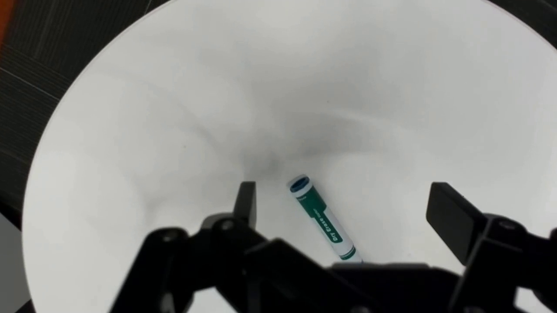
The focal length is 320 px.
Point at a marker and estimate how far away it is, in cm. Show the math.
Location: (322, 217)
Opposite edges: (317, 226), (334, 215)
Size in pixels = sqrt((334 - 317)**2 + (226 - 215)**2) = 20 px
Physical size ~ 2.0 cm
Depth = focal length * physical size / size in pixels = 320 * 2.0 / 20 = 32.0 cm
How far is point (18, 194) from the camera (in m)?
1.030
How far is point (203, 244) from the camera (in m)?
0.112
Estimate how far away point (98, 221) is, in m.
0.315
